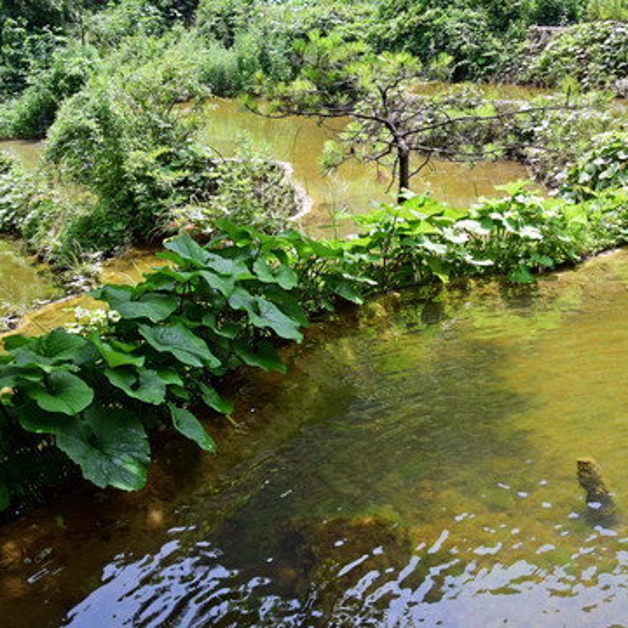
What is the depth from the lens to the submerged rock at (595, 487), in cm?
234.1
